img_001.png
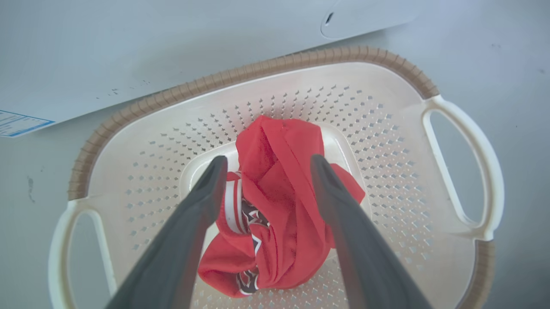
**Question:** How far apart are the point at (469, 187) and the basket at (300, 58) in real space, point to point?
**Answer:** 33.4 cm or so.

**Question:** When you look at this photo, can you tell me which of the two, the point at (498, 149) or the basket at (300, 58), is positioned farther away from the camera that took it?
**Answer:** It's the point at (498, 149).

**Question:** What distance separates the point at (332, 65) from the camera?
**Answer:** I'd estimate 18.1 cm.

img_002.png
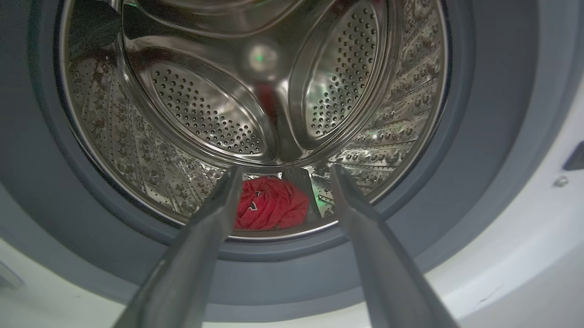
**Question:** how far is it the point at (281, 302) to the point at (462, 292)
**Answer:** ~18.1 cm

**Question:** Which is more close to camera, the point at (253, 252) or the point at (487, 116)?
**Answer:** Looks like the point at (487, 116).

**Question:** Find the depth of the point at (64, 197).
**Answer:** 14.1 cm from the camera.

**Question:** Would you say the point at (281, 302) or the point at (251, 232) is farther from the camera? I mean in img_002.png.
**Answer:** The more distant is the point at (251, 232).

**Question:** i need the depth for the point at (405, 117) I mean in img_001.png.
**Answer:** The camera is 21.5 cm from the point at (405, 117).

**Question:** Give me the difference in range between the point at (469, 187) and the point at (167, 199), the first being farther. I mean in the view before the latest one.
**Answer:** That's about 7.5 cm.

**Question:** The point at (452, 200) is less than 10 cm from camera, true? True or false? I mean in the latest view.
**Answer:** False

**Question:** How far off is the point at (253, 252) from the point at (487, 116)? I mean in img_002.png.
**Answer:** They're about 25.2 cm apart.

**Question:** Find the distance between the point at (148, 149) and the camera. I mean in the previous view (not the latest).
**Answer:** The point at (148, 149) sits about 19.9 cm away.

